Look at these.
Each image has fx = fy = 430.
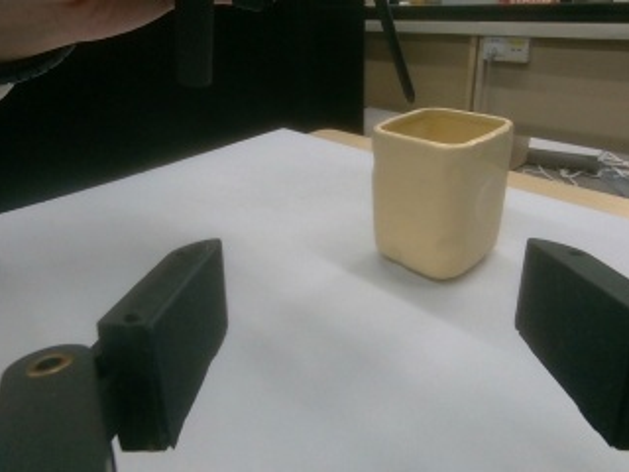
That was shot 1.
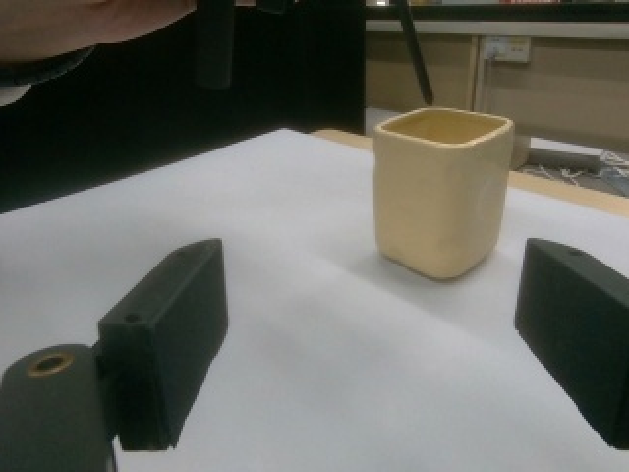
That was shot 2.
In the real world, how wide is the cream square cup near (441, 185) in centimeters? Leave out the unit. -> 9.6
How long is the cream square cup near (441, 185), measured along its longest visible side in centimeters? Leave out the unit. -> 13.6
